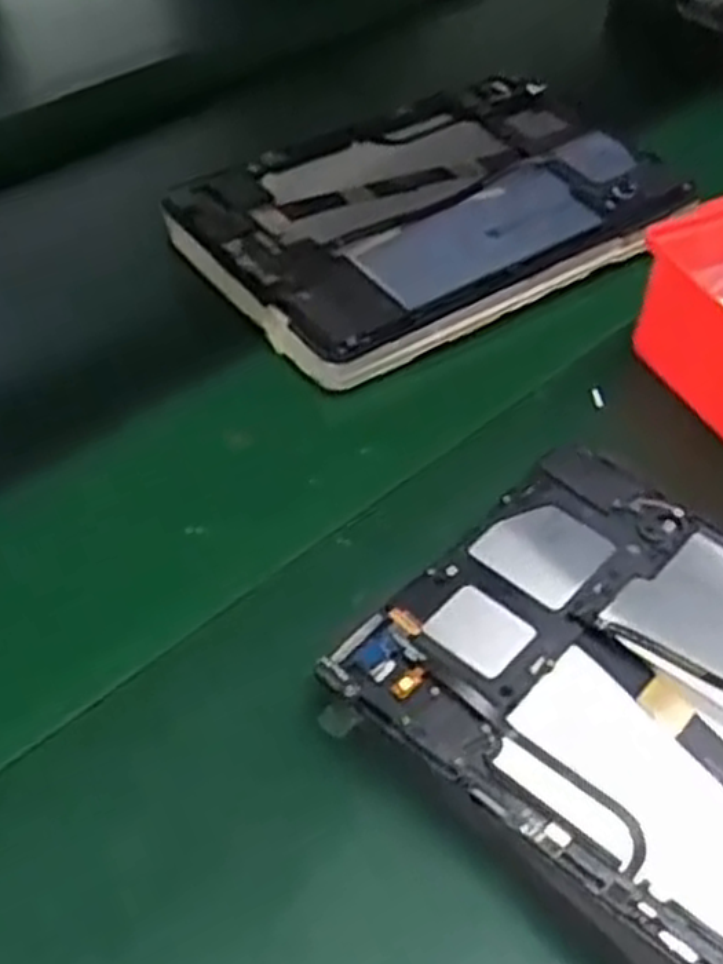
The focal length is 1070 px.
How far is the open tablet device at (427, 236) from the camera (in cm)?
55.6
